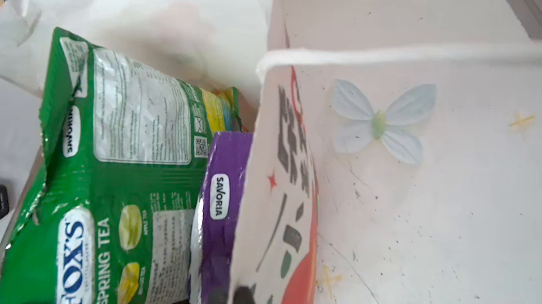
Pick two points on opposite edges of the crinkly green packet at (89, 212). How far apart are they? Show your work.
True span: about 7.9 cm
Edge pixels: (25, 198), (189, 236)
Span in pixels = sqrt((189 - 25)^2 + (236 - 198)^2) = 168 px
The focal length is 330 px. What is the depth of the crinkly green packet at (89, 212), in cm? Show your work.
Depth = focal length * true span / span in pixels = 330 * 7.9 / 168 = 15.5 cm
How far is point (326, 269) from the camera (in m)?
0.306
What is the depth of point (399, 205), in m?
0.311
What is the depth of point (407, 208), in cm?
30.8
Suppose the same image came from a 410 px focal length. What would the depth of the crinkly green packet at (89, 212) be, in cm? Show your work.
Depth = focal length * true span / span in pixels = 410 * 7.9 / 168 = 19.3 cm
